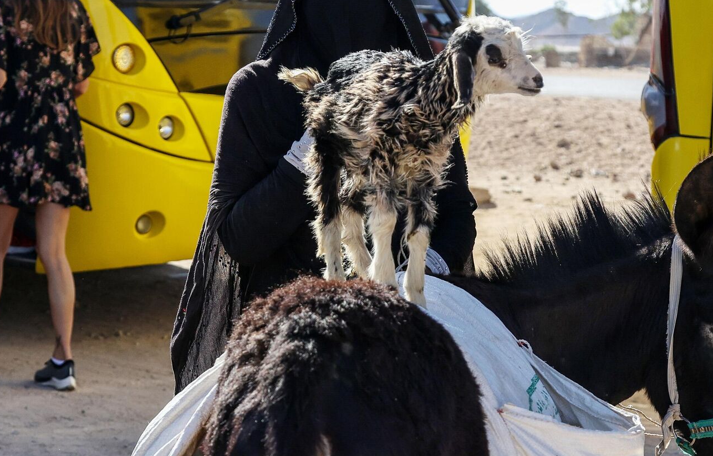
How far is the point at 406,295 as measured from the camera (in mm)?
2345

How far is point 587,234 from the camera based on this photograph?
267 centimetres

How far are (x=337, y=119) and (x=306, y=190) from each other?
265 mm

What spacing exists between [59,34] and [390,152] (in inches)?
152

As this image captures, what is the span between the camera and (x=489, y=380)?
6.92 ft

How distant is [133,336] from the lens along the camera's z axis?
23.4 feet

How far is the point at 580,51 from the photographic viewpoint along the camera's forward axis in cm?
4460

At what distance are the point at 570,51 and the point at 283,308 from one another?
180 ft

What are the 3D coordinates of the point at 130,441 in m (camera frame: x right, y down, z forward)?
(-1.15, 1.09, 5.29)

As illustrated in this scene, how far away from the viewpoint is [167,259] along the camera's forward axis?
6563 mm

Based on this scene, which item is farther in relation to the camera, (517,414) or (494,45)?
(494,45)

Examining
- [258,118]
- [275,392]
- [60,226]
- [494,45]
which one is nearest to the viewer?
[275,392]

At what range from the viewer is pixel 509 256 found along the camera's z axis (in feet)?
8.86

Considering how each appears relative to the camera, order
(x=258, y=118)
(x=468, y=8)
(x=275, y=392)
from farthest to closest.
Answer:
(x=468, y=8) > (x=258, y=118) > (x=275, y=392)

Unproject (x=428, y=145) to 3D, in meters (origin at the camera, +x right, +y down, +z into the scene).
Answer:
(0.17, -0.19, 2.39)

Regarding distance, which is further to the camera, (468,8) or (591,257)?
(468,8)

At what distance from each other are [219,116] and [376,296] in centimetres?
465

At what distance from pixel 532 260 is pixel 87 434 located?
340 cm

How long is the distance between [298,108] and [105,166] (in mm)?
3590

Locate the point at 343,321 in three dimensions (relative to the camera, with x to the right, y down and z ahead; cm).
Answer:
(-2, 18, 194)

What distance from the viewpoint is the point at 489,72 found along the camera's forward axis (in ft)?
7.88

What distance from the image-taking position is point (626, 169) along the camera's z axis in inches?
541

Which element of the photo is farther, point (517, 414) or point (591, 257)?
point (591, 257)
